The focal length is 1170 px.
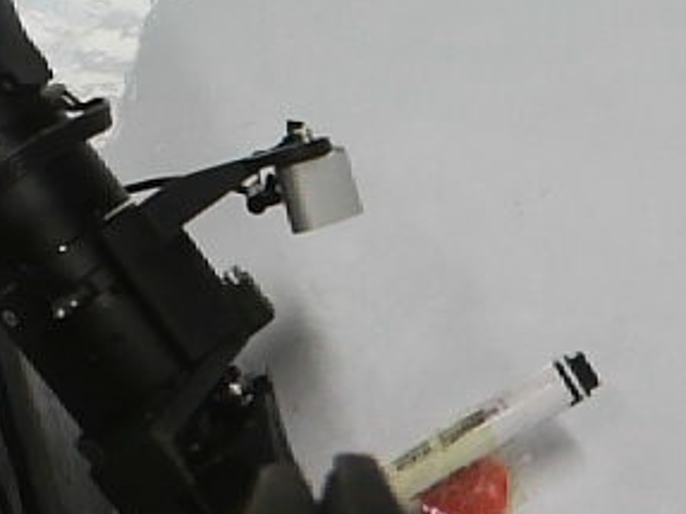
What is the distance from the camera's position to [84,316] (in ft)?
1.112

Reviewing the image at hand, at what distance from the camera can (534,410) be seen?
39.7cm

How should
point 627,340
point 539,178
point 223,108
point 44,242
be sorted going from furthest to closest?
point 223,108 > point 539,178 > point 627,340 > point 44,242

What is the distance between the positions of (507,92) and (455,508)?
0.639ft

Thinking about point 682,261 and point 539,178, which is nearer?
point 682,261

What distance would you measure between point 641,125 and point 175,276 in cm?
20.9

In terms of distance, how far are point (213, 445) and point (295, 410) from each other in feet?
0.301

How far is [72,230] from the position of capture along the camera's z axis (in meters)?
0.340

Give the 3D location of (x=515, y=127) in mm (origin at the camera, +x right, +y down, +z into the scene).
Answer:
(72, -54, 491)

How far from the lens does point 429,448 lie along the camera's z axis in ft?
1.323

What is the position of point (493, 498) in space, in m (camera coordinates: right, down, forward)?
(0.050, 0.080, 0.390)

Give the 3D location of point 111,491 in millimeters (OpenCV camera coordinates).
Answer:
(-69, 70, 349)

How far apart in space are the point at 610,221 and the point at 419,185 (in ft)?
0.290

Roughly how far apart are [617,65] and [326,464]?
204 millimetres

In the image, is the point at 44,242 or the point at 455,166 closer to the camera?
the point at 44,242

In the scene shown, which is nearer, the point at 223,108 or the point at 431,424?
the point at 431,424

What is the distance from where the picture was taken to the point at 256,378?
37.3 centimetres

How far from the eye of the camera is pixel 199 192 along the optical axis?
35.6cm

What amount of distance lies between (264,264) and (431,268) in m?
0.081

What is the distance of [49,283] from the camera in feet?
1.117

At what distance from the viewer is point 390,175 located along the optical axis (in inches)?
19.94

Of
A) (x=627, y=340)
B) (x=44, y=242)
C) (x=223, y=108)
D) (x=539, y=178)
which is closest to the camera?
(x=44, y=242)

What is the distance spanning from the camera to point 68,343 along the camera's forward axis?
1.122 feet
